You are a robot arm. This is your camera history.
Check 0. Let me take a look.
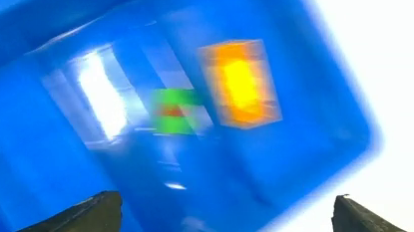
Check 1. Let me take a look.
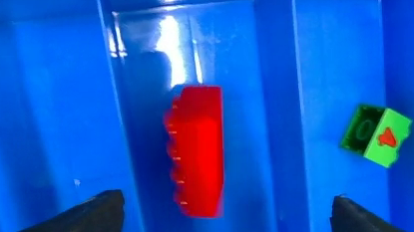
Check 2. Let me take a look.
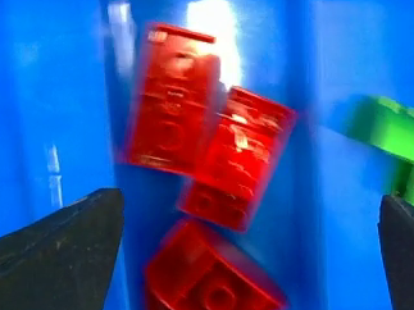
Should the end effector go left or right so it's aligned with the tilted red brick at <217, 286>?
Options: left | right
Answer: left
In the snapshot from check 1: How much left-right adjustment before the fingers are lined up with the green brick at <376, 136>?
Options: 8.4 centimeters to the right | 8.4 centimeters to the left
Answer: 8.4 centimeters to the right
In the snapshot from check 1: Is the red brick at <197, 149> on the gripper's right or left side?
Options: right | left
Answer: left
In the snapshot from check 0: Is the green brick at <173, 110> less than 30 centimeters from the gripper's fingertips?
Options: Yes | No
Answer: Yes
